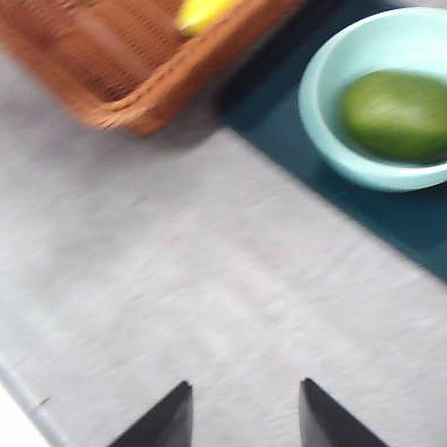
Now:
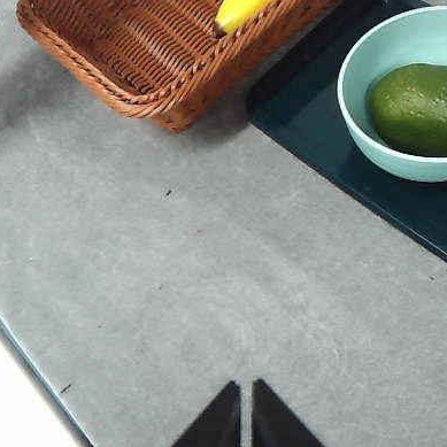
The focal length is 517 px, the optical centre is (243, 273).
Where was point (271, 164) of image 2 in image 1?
[245, 169]
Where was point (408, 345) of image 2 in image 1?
[383, 353]
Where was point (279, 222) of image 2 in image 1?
[254, 229]
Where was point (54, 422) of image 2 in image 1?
[33, 438]
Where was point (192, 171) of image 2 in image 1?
[165, 177]
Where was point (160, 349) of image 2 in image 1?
[137, 362]
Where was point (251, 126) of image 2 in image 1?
[222, 129]
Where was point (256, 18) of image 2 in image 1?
[225, 19]
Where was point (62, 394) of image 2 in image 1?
[42, 407]
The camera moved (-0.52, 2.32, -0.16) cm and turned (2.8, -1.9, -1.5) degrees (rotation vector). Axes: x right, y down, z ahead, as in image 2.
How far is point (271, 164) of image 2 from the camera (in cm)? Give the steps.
Same point in image 1: (245, 169)
Lens distortion: small
Corrected for the turn = (245, 169) rotated by (-2.8, 1.9, 1.5) degrees = (264, 195)
Shift in y = 195 − 164 = 31 px
Pixels from centre = 195 − 273 = -78 px
Depth = (focal length × move down − pixels from centre × move ahead) ÷ shift = (517 × 2.32 − (-78) × (-0.16)) ÷ 31 = (1199.44 − 12.48) ÷ 31 = 1186.96 ÷ 31 = 38.3 cm
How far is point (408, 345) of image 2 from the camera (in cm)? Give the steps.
Same point in image 1: (383, 353)
Lens distortion: small
Corrected for the turn = (383, 353) rotated by (-2.8, 1.9, 1.5) degrees = (400, 384)
Shift in y = 384 − 345 = 39 px
Pixels from centre = 384 − 273 = 111 px
Depth = (focal length × move down − pixels from centre × move ahead) ÷ shift = (517 × 2.32 − 111 × (-0.16)) ÷ 39 = (1199.44 − (-17.76)) ÷ 39 = 1217.2 ÷ 39 = 31.2 cm
